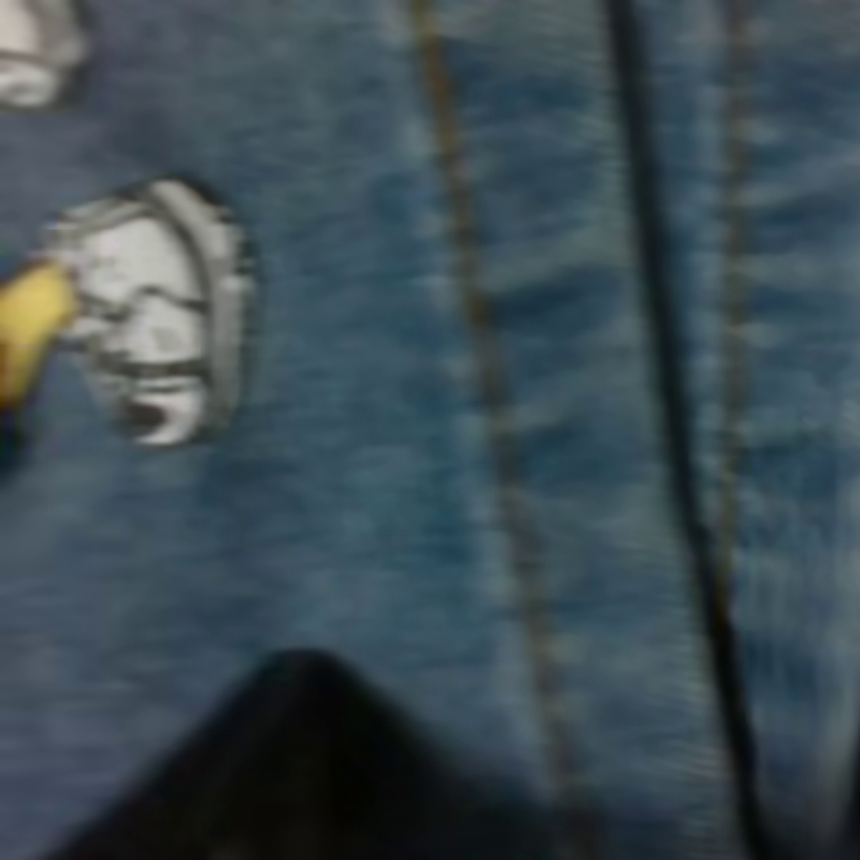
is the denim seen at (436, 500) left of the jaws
yes
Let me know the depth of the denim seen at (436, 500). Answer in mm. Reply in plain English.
I'd say 108 millimetres.
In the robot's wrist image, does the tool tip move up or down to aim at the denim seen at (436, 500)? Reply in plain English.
I'd say up.
